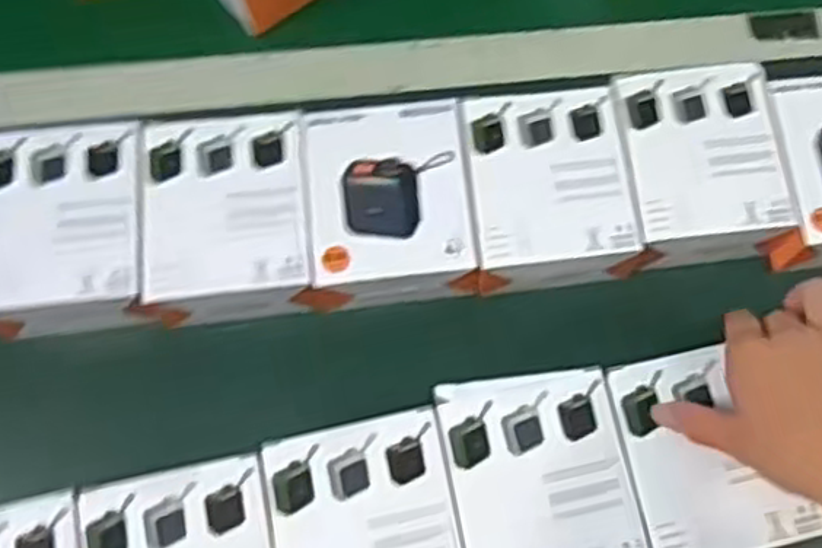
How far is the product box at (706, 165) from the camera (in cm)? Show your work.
Edge pixels: (687, 68), (726, 259)
Physical size ≈ 12.5 cm
Size in pixels = √((726 - 687)² + (259 - 68)²) = 195 px
Focal length ≈ 960 px
Depth = focal length · physical size / size in pixels = 960 · 12.5 / 195 = 61.5 cm
